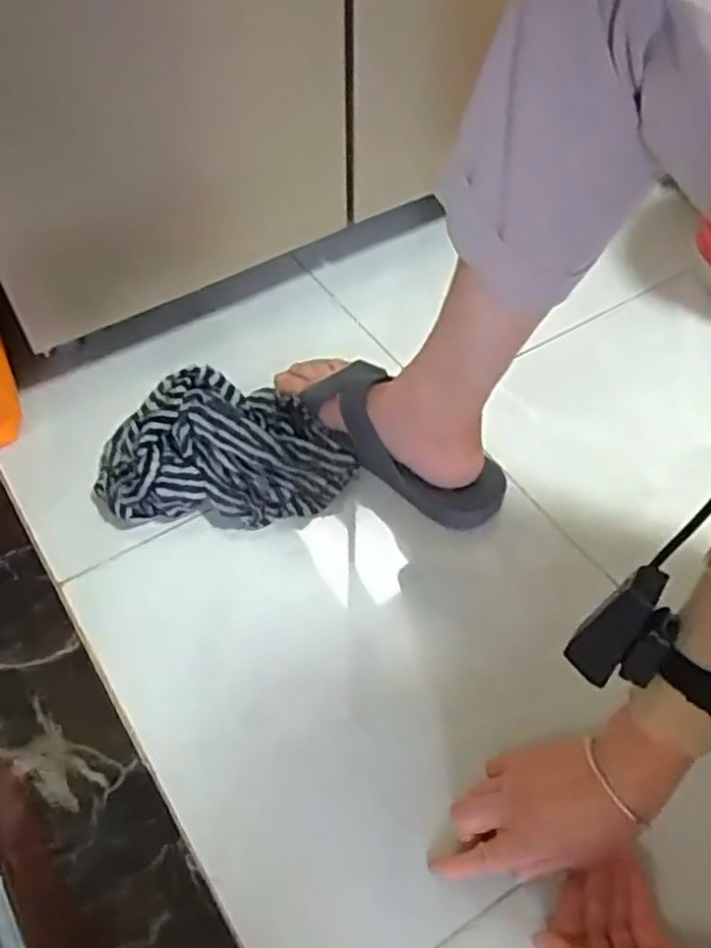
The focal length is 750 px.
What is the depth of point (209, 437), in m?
0.613
